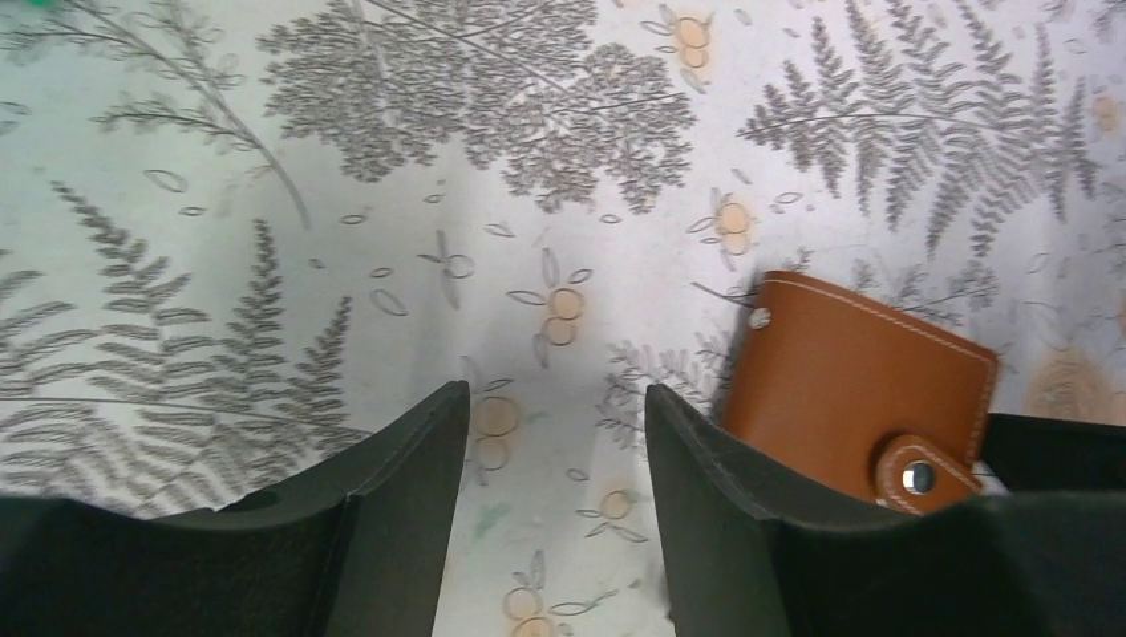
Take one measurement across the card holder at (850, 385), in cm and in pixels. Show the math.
Physical size ≈ 8.0 cm
Edge pixels: (738, 348), (981, 445)
Apparent size = √((981 - 738)² + (445 - 348)²) = 262 px
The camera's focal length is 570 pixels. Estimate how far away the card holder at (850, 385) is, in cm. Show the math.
Depth = focal length · physical size / apparent size = 570 · 8.0 / 262 = 17.4 cm
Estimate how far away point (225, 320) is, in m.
0.138
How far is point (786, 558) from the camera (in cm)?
6.4
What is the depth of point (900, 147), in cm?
19.8
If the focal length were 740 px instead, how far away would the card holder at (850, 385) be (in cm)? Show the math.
Depth = focal length · physical size / apparent size = 740 · 8.0 / 262 = 22.6 cm
